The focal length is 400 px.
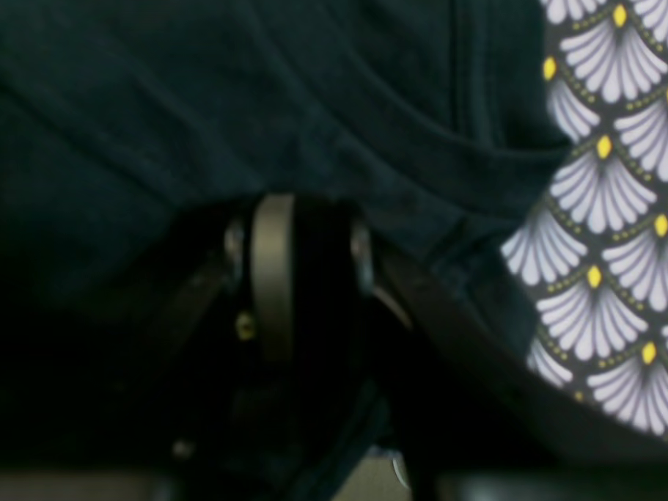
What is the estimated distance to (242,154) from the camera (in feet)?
0.347

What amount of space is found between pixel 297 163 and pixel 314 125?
0.036 feet

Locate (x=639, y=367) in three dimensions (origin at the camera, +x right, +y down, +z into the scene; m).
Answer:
(0.095, 0.037, 0.130)

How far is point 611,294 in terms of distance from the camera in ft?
0.423

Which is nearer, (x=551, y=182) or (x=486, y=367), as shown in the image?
(x=486, y=367)

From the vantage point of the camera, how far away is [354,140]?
0.109 meters

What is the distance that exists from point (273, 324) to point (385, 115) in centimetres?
6.3

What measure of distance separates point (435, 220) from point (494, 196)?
1.8cm

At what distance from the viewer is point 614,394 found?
0.130 m

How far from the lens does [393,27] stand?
108 mm

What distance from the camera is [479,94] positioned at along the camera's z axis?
0.368 feet

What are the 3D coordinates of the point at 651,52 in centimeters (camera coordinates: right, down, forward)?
(9.6, -6.0, 12.7)

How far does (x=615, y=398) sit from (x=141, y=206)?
15.3 cm

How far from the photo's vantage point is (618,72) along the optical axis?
4.98 inches

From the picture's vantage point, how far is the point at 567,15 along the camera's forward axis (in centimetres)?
12.4

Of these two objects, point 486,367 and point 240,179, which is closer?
point 486,367

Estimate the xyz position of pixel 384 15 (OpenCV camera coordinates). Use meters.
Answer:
(0.013, -0.062, 0.107)

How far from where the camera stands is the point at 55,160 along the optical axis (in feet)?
0.313

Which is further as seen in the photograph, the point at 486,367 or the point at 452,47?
the point at 452,47

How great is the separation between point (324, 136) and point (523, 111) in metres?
0.057
